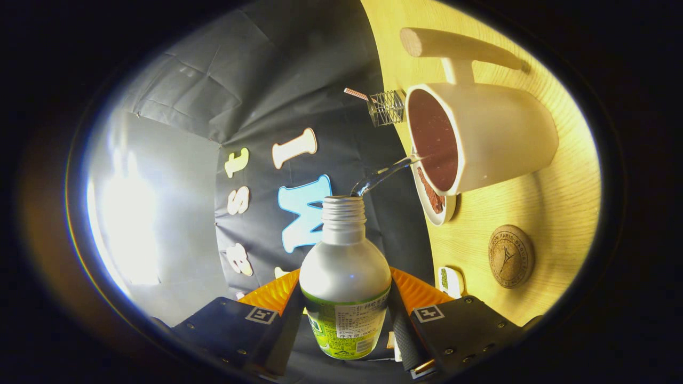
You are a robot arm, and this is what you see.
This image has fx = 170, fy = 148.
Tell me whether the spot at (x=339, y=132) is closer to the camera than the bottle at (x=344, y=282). No.
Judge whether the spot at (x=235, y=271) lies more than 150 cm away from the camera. No.
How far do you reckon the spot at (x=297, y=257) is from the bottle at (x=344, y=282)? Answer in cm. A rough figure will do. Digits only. 67
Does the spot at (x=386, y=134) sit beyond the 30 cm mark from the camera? Yes.
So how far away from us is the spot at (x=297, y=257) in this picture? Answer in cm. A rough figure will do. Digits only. 69
